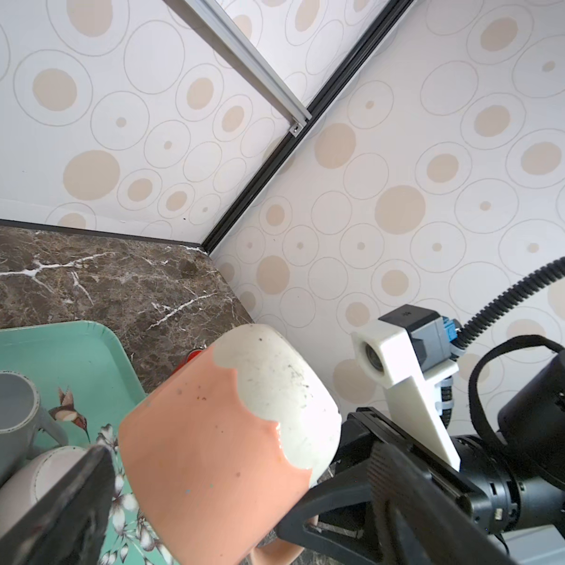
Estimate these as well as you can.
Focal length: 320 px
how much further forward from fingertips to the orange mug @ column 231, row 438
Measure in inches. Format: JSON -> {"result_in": 1.3}
